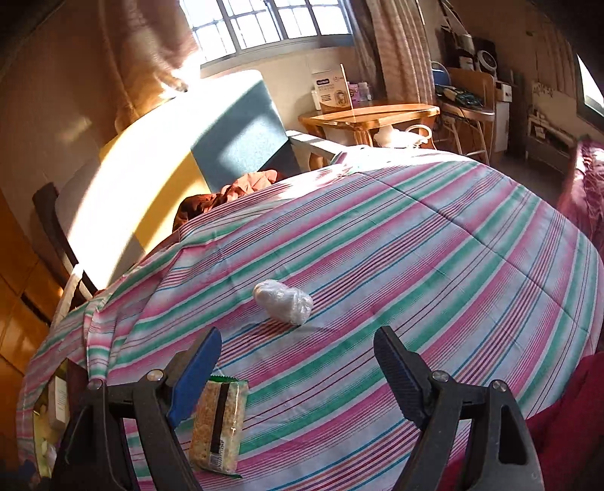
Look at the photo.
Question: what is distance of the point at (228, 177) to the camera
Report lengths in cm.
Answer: 84.2 centimetres

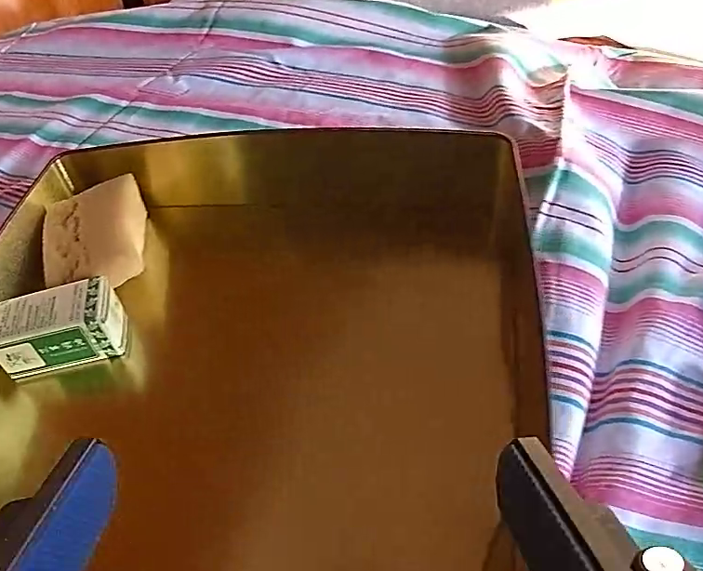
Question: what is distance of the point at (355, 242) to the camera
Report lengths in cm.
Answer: 31.3 centimetres

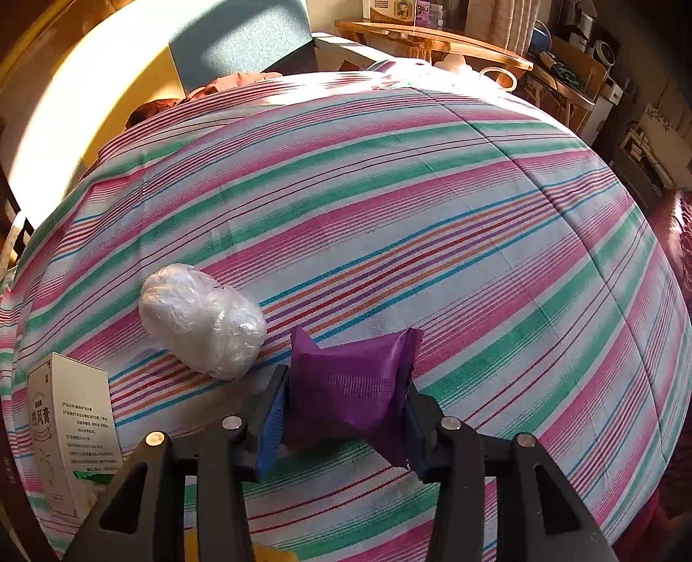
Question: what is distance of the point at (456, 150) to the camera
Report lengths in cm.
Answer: 19.0 centimetres

